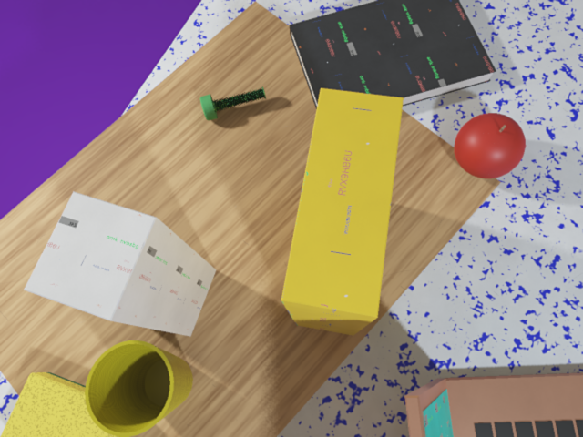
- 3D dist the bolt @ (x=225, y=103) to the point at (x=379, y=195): 310 mm
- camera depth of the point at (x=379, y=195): 295 mm
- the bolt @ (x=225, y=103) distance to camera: 540 mm
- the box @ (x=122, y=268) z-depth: 302 mm
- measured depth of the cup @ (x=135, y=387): 439 mm
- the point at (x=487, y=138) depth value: 454 mm
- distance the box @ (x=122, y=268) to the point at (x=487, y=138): 375 mm
